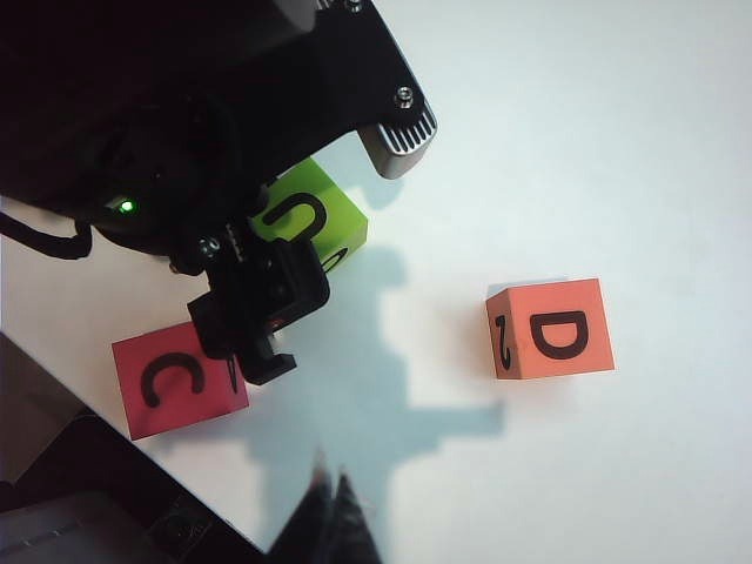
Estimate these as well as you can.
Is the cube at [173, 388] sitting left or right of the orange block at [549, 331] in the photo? left
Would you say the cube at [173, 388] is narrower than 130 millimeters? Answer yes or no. yes
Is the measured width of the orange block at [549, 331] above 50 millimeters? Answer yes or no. yes
